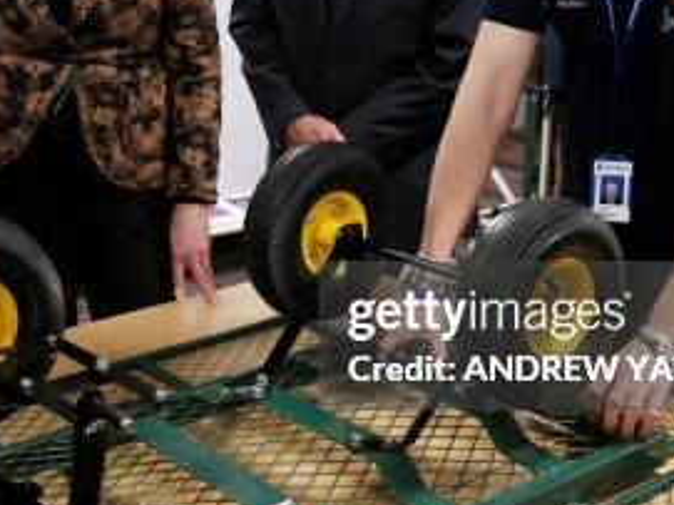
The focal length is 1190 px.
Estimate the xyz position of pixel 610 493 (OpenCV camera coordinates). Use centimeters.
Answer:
(37, 33, 174)

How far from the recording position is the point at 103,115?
231cm

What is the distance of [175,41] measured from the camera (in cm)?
242

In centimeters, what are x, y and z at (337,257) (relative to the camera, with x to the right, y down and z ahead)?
(0, 1, 194)

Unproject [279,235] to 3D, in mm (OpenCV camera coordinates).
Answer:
(-88, -27, 1842)

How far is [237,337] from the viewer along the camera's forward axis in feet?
7.07

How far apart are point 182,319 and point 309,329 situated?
0.79 feet

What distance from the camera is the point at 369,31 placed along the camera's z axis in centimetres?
276

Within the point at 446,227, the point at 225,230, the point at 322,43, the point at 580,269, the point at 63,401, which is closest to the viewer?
the point at 63,401

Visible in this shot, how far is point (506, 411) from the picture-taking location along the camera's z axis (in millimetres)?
1790

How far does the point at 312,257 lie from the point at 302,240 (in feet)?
0.14

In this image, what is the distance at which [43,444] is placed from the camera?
1.70 metres

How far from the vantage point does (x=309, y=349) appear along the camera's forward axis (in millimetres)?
2084

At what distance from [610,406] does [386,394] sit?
0.35 m

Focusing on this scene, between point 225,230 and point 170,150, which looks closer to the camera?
point 170,150

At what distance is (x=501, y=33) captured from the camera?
222 cm

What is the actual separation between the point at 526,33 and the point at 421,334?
627 mm

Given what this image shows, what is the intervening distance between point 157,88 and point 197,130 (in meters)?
0.12

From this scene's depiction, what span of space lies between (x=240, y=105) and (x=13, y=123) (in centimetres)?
307

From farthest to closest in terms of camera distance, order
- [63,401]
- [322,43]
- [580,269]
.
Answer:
1. [322,43]
2. [580,269]
3. [63,401]

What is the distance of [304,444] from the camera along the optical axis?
5.92 feet

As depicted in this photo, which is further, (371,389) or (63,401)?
(371,389)

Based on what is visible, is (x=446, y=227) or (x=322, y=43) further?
(x=322, y=43)
